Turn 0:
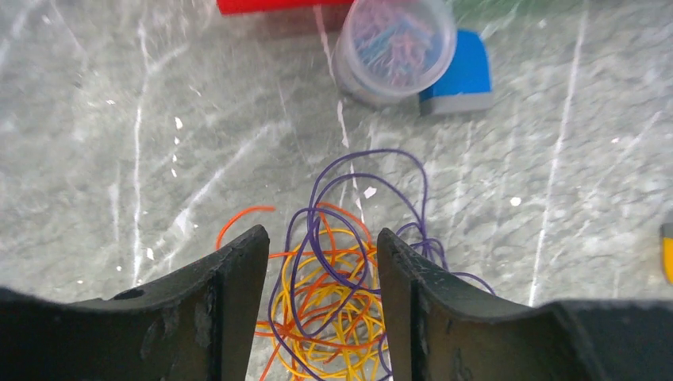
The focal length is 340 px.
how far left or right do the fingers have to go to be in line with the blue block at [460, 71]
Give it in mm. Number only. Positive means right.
84
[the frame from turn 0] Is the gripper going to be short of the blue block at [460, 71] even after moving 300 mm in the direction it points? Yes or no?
no
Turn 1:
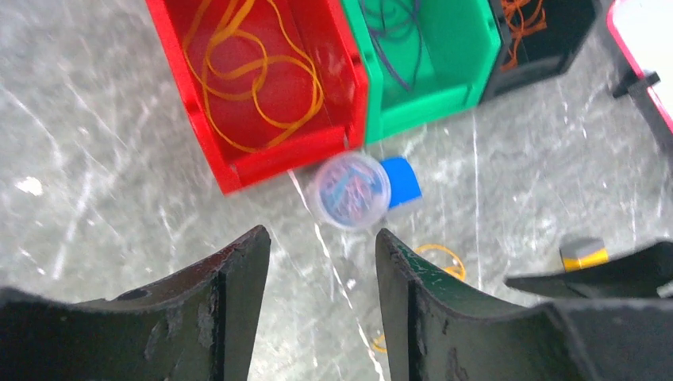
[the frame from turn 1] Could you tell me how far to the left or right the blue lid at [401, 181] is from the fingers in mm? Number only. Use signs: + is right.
64
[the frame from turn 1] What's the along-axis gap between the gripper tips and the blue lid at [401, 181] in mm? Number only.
122
